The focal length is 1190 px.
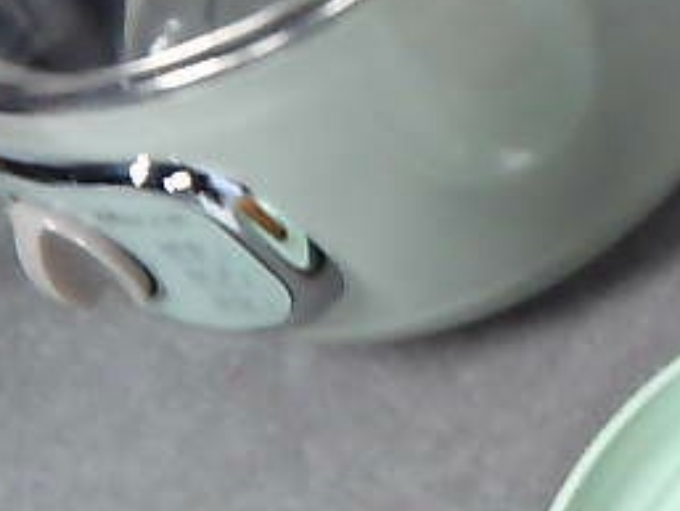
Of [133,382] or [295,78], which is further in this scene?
[133,382]

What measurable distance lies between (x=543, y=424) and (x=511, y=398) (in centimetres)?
1.4

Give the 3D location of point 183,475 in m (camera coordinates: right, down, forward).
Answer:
(-0.049, 0.070, 0.387)

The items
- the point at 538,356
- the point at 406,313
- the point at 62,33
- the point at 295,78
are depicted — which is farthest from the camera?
the point at 62,33

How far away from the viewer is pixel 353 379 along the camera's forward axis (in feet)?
1.219

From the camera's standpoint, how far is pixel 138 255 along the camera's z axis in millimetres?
307

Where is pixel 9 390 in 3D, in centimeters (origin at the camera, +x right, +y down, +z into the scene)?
(-11.4, 4.9, 44.4)

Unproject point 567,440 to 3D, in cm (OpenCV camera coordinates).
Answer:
(6.2, 5.1, 32.5)

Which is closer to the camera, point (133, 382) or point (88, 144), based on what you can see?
point (88, 144)

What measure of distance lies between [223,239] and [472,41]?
2.99 inches

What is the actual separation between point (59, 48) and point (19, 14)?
0.050 feet

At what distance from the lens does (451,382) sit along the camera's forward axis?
1.160 feet

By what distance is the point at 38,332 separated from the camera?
45.2 centimetres

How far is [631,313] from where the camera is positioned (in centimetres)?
33.4

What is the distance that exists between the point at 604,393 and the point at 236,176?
0.120 meters

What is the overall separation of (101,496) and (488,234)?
174 millimetres

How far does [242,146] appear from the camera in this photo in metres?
0.269

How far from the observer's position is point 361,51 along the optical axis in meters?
0.253

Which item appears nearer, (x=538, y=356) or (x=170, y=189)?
(x=170, y=189)

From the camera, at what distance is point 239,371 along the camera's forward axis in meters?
0.396

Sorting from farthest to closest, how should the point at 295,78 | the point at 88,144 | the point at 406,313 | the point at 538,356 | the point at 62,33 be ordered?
the point at 62,33
the point at 538,356
the point at 406,313
the point at 88,144
the point at 295,78

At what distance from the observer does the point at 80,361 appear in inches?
17.07
